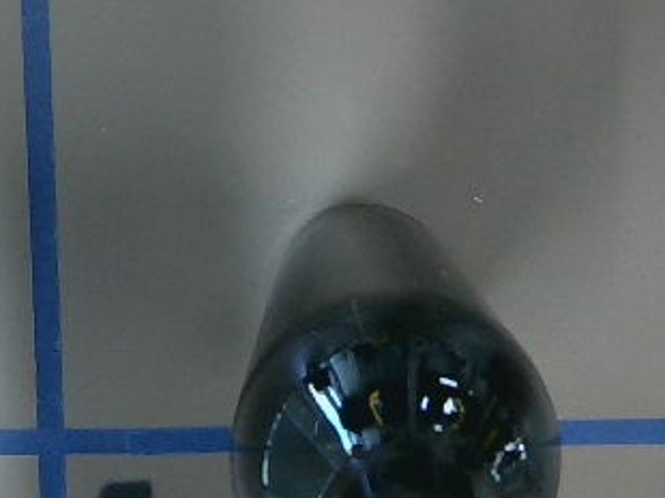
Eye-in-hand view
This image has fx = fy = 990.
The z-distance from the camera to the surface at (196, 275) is 370 mm.
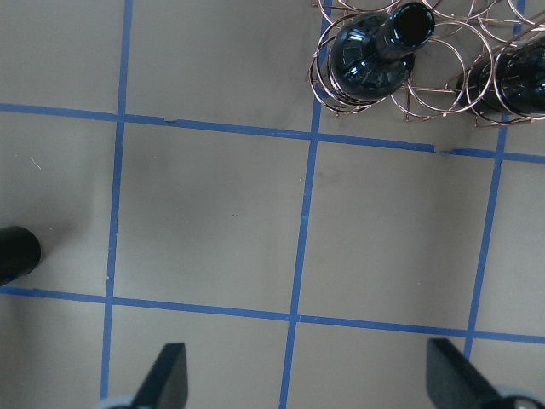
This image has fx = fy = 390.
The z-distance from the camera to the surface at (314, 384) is 535 mm.
